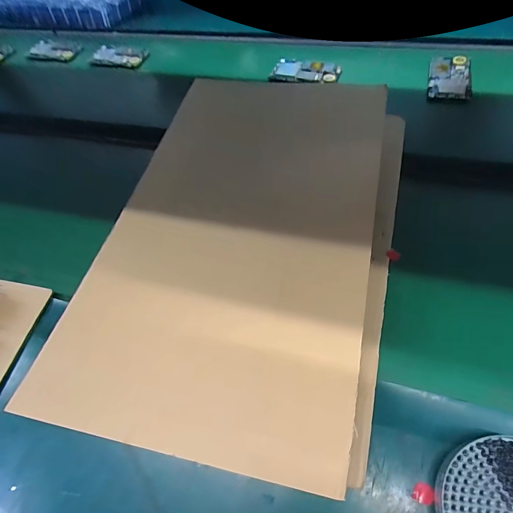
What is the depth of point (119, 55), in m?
0.651
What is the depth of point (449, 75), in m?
0.543
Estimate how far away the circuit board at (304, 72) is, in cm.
58.7
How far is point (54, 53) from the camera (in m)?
0.693
